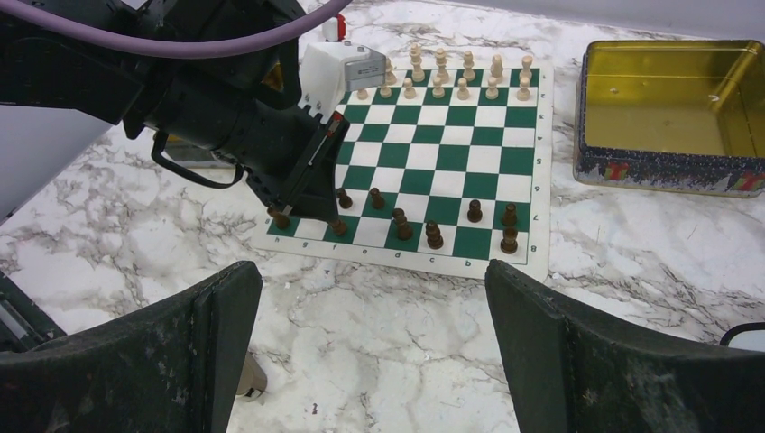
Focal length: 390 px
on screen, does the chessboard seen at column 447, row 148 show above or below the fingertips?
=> above
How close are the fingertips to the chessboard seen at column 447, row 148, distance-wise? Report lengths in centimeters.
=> 36.1
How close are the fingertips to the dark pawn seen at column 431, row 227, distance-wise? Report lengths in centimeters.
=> 24.7
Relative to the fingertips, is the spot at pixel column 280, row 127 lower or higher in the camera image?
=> higher
